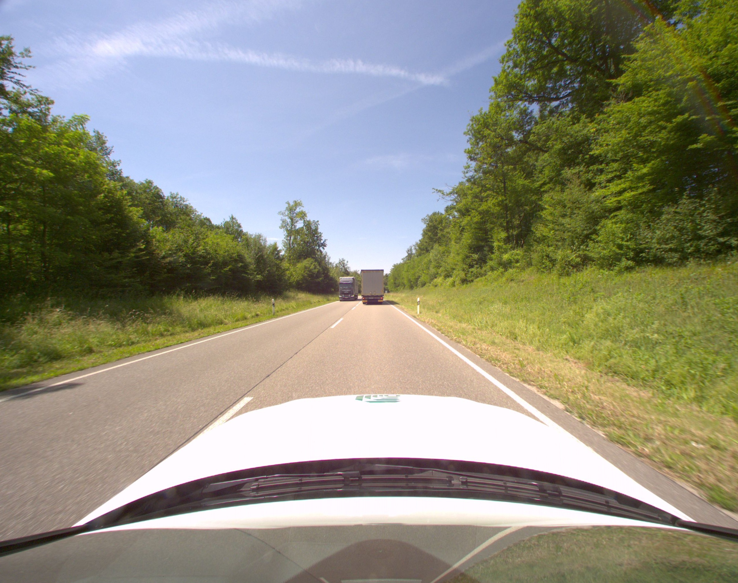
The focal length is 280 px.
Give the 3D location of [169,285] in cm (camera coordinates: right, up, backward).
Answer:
(-1373, 31, -1853)

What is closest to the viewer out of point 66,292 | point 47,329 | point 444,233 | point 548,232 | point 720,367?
point 720,367

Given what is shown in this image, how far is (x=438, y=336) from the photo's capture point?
30.3 feet

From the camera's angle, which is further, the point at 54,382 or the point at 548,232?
the point at 548,232

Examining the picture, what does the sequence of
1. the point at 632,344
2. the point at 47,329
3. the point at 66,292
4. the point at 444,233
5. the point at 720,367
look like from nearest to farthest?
the point at 720,367
the point at 632,344
the point at 47,329
the point at 66,292
the point at 444,233

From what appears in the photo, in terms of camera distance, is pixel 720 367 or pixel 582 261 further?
pixel 582 261

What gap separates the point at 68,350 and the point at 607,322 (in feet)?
47.4

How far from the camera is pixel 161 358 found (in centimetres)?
677

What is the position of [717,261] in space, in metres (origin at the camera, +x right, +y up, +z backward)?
(10.05, 0.82, -8.08)

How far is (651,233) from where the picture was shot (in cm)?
976

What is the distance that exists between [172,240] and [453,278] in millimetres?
27661

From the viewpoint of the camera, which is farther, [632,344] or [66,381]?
[632,344]

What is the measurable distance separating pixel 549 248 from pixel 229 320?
762 inches

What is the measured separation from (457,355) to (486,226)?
28.0 metres

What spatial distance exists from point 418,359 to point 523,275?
17.1 meters

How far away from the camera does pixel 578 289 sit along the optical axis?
35.1 ft

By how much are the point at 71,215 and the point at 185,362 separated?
489 inches

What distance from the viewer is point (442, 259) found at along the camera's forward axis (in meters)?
45.9

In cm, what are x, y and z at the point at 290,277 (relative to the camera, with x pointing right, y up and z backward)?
(-1391, 196, -4592)

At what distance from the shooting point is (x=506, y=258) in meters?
23.8

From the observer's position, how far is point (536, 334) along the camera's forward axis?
25.2ft

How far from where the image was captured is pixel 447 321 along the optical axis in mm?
13431

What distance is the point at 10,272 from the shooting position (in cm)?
1058
